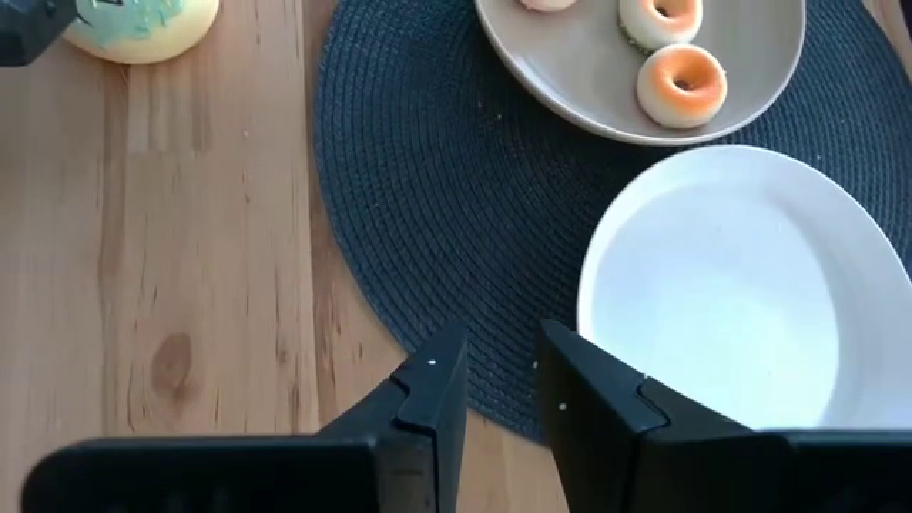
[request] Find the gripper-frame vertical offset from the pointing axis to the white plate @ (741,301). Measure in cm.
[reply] down 6
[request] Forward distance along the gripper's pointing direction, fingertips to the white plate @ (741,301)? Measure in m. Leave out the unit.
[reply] 0.14
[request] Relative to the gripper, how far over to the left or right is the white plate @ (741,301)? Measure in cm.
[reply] right 14
